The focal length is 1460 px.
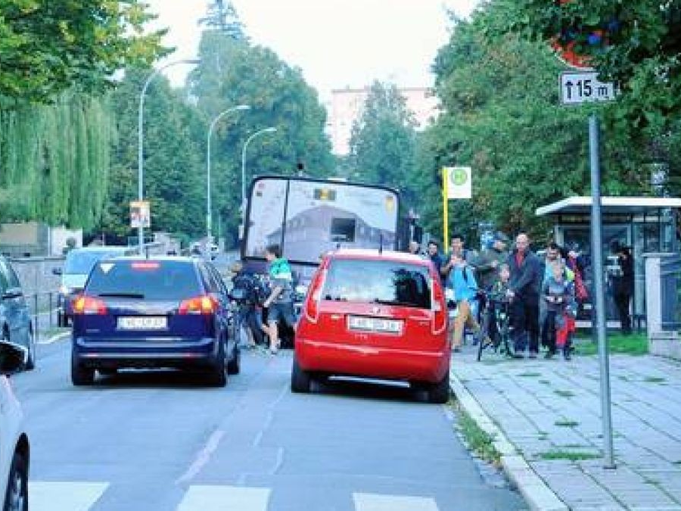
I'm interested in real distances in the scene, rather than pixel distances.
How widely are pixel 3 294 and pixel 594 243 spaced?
40.7 ft

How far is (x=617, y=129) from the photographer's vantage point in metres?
9.86

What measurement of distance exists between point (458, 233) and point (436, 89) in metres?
7.15

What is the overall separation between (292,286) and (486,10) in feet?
51.6

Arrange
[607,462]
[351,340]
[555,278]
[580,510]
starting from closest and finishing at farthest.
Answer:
[580,510]
[607,462]
[351,340]
[555,278]

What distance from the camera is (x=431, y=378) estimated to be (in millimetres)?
16525

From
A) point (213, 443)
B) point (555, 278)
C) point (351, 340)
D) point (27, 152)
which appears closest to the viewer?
point (213, 443)

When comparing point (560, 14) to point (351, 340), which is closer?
point (560, 14)

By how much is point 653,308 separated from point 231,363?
6.81 metres

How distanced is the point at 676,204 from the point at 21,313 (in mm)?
11553

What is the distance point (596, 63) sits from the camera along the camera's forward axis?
977 centimetres

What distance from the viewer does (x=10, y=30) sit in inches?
785

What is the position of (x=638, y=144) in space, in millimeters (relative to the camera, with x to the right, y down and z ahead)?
(2105, -786, 10399)

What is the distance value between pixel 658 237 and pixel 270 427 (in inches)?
596

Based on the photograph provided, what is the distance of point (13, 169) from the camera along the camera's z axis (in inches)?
1626

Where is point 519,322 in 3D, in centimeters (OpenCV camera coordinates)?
(276, 103, 2269)

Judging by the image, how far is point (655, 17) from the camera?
9.12m

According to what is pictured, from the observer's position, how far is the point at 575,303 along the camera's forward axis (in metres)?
22.6

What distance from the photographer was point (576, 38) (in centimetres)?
942

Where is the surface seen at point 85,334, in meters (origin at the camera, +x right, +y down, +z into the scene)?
(-3.03, 0.93, 17.30)

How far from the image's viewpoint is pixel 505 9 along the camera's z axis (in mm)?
9760

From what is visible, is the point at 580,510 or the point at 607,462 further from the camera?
the point at 607,462

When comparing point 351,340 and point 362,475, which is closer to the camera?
point 362,475
